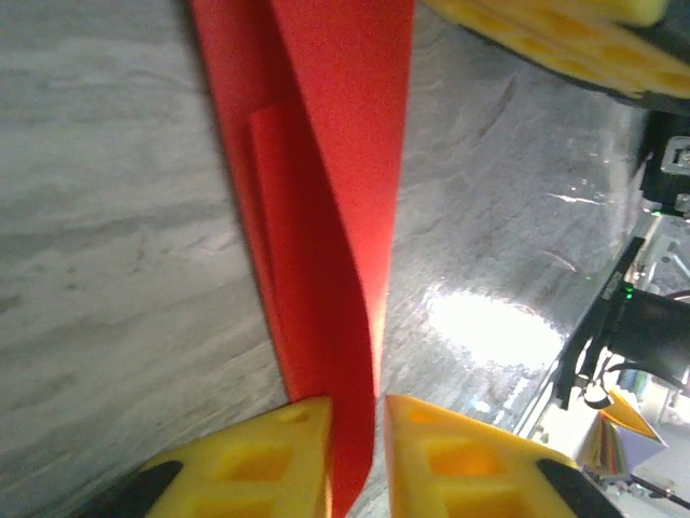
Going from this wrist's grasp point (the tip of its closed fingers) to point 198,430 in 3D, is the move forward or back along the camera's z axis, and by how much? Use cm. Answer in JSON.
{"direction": "back", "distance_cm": 2.3}

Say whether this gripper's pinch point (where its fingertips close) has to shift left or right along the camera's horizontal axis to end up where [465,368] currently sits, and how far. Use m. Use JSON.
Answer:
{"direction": "right", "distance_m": 0.042}

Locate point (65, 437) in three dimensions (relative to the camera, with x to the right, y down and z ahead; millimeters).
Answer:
(-37, 23, 54)

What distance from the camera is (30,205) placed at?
44 millimetres

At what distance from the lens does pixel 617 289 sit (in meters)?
0.37

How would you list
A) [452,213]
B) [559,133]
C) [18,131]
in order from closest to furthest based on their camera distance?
[18,131] < [452,213] < [559,133]

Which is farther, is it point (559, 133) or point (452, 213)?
point (559, 133)

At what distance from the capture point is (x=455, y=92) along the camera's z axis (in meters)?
0.10

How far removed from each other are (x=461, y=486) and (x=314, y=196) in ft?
0.16

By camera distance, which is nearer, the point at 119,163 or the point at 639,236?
the point at 119,163

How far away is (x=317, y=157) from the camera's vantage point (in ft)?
0.22

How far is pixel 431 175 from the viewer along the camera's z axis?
0.335 ft

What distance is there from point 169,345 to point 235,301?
1.2 cm

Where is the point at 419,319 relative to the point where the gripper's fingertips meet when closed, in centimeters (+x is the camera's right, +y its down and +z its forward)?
(1.8, -1.8, 2.6)

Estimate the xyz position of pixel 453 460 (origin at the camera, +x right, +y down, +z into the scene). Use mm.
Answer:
(18, 34, 72)

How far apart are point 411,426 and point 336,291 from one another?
0.03 meters

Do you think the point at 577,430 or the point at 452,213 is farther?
the point at 577,430

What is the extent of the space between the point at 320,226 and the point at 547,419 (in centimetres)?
33.1

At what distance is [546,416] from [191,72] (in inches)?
13.94

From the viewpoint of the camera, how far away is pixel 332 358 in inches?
3.23

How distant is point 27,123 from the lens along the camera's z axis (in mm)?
42

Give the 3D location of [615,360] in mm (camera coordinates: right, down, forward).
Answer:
(245, 94, 387)

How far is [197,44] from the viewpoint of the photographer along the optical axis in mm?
52

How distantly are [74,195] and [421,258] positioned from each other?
0.08m

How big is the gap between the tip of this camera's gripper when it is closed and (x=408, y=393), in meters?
0.04

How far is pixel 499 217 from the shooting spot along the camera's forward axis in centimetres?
14.2

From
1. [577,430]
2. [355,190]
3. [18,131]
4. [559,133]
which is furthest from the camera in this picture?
[577,430]
